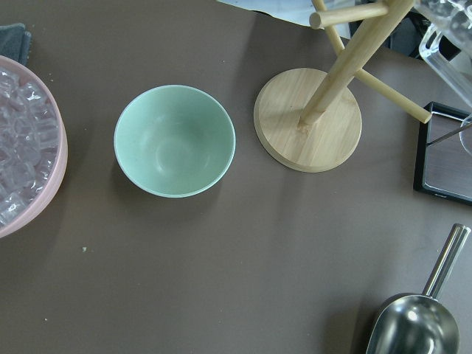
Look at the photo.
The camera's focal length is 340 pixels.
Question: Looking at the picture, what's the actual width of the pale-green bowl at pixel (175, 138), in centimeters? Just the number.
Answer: 13.2

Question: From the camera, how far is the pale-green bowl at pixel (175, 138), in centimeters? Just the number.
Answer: 43.1

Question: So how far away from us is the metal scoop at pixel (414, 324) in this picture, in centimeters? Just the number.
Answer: 39.3

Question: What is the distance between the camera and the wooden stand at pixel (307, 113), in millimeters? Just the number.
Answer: 435

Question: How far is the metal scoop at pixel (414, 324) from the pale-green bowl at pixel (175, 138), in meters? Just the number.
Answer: 0.359

